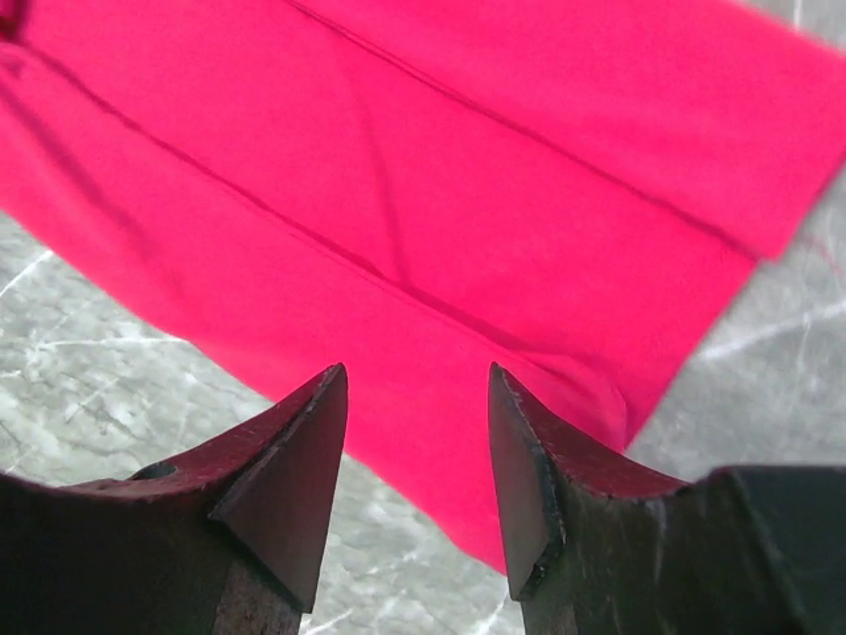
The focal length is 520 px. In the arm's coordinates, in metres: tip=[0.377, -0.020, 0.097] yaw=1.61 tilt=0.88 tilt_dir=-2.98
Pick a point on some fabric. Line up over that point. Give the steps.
Fabric: pixel (415, 192)
Where the gripper would land: (450, 356)
Offset right in the picture ≈ -0.015 m
Offset up in the picture ≈ 0.073 m
Picture right, in the arm's axes = (cos(yaw), sin(yaw)) = (cos(1.61), sin(1.61)) = (-0.039, 0.999)
Picture up, in the arm's axes = (-sin(yaw), cos(yaw)) = (-0.999, -0.039)
Move = offset right × picture right + offset up × picture up = -0.015 × (-0.039, 0.999) + 0.073 × (-0.999, -0.039) = (-0.072, -0.018) m
New position = tip + move = (0.377, -0.020) + (-0.072, -0.018) = (0.305, -0.038) m
Length of the move = √((-0.072)² + (-0.018)²) = 0.074 m
Lined up already (within 0.02 m)? 0.074 ≥ 0.02, so no
